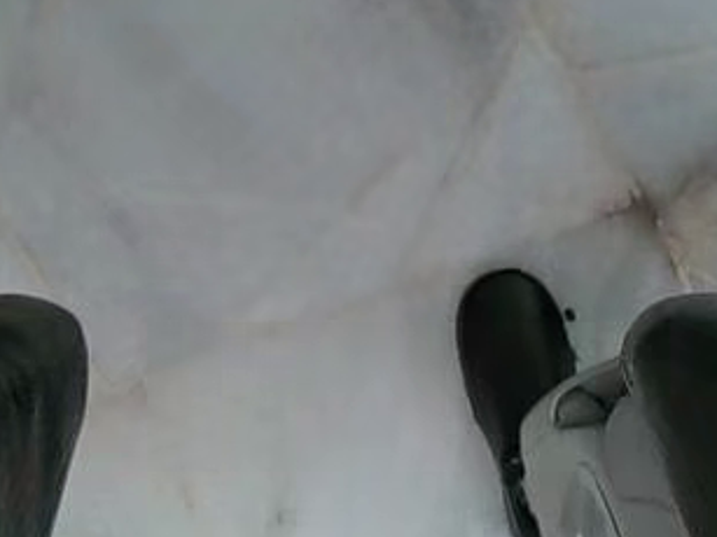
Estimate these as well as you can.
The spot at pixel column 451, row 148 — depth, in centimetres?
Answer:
61.9 centimeters
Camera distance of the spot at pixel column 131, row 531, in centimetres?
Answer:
64.8 centimeters
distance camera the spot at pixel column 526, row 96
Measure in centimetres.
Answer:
61.5 centimeters
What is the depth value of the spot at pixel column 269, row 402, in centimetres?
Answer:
63.6 centimeters
